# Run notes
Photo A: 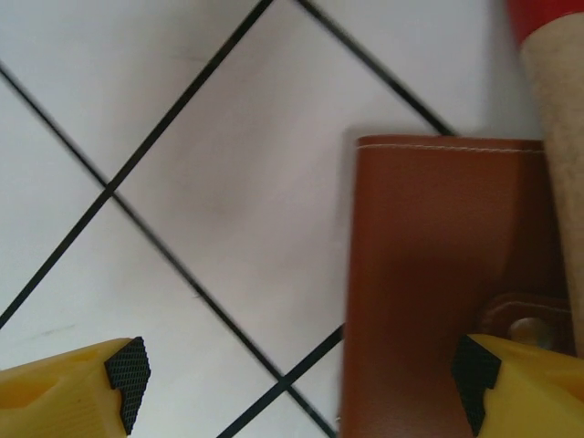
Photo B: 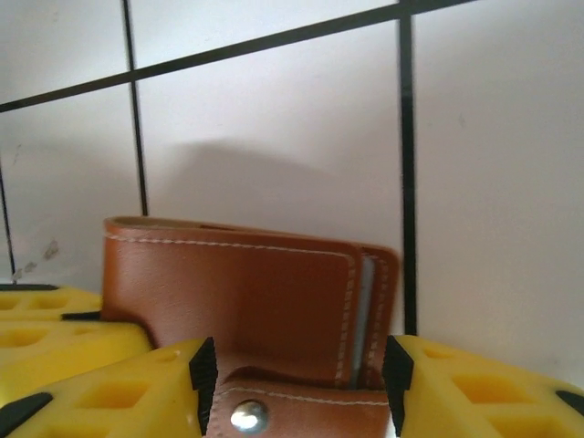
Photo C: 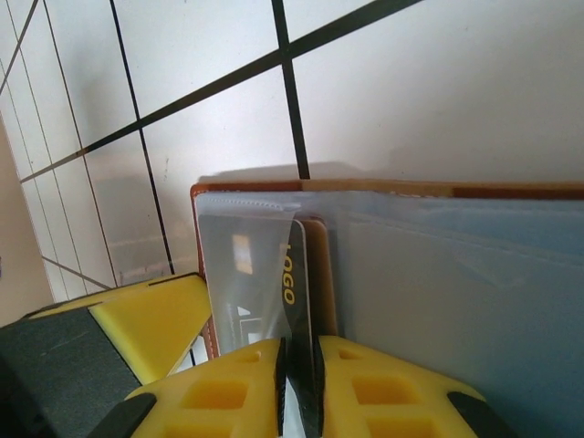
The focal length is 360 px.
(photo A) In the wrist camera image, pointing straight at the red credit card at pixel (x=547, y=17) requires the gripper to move up.
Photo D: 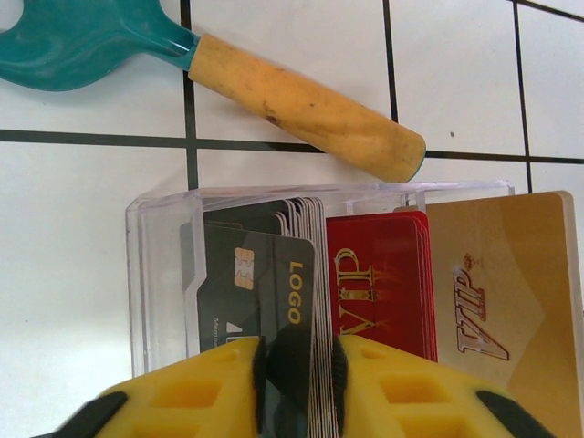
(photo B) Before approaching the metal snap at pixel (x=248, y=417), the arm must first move 14 mm left and 23 mm down.
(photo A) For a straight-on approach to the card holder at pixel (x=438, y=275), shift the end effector 43 mm right and 8 mm up.
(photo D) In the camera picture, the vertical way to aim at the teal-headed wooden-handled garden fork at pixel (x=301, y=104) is up.
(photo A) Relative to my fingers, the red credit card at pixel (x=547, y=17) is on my right.
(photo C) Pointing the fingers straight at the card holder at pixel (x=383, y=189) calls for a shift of 18 mm right and 43 mm up.
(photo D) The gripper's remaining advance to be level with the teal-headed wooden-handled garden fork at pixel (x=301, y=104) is 74 mm.
